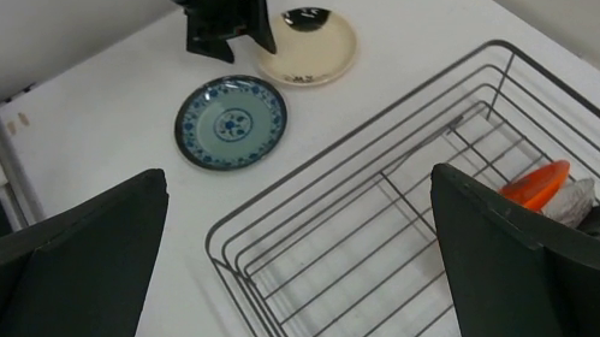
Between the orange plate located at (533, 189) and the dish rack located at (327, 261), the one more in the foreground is the orange plate.
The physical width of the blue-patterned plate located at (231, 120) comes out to 14.9 centimeters.
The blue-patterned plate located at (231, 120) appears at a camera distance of 64.4 centimeters.
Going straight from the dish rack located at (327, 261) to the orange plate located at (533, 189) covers 23.0 centimeters.
